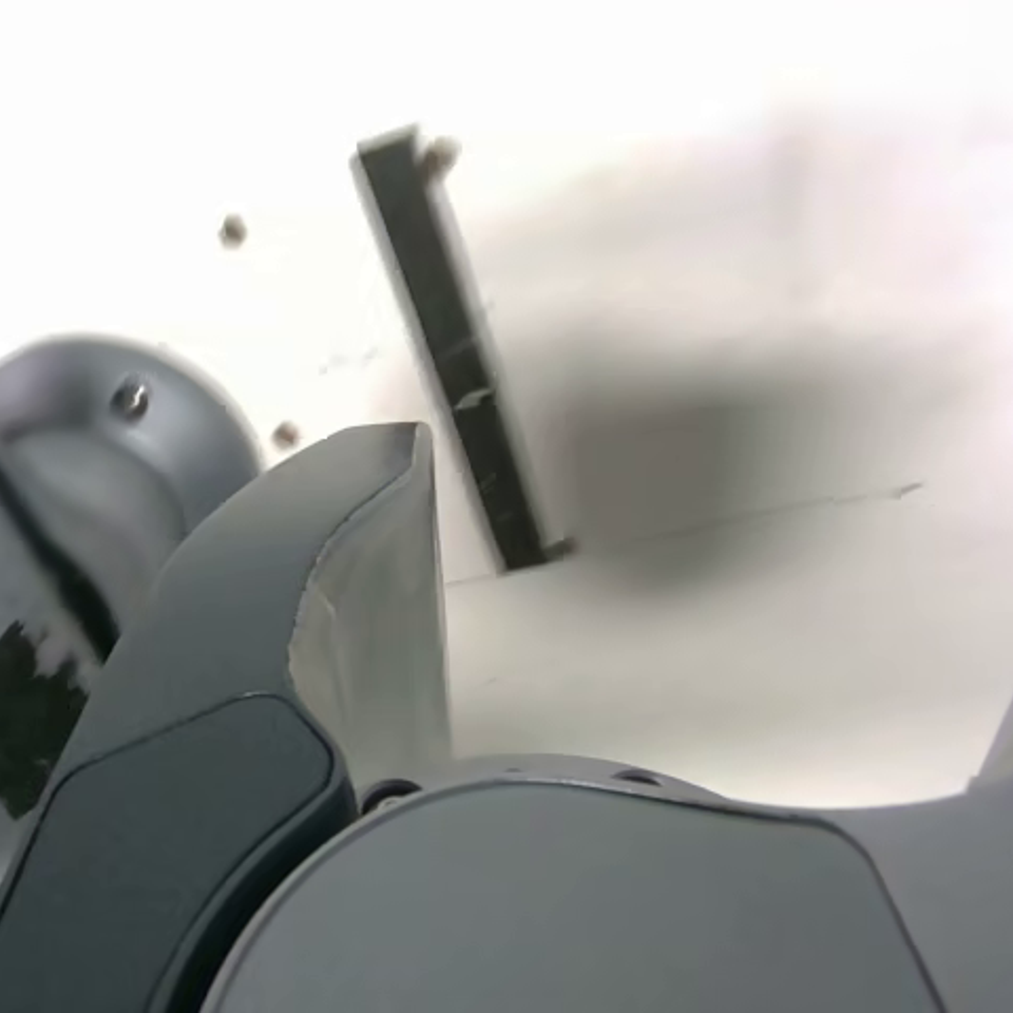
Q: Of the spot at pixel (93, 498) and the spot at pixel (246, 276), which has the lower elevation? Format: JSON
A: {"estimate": "spot at pixel (246, 276)"}
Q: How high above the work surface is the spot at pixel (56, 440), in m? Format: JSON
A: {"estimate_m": 0.032}
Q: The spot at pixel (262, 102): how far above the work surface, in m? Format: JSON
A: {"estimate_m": 0.000}
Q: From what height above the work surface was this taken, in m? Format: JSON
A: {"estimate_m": 0.242}
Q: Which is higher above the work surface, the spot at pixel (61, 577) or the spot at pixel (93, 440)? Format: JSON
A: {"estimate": "spot at pixel (61, 577)"}
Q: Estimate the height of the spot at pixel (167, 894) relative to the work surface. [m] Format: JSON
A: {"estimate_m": 0.207}
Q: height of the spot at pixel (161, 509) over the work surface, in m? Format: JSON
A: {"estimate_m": 0.030}
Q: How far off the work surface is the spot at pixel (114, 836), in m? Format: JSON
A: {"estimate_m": 0.203}
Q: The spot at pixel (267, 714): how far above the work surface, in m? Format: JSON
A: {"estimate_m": 0.191}
